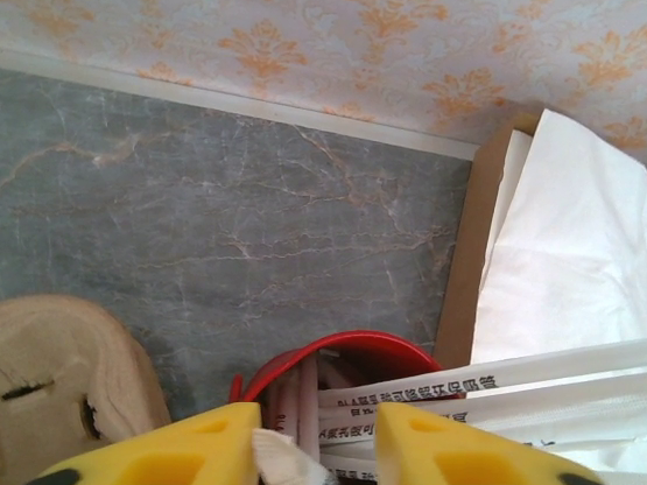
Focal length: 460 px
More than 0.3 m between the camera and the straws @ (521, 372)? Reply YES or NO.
NO
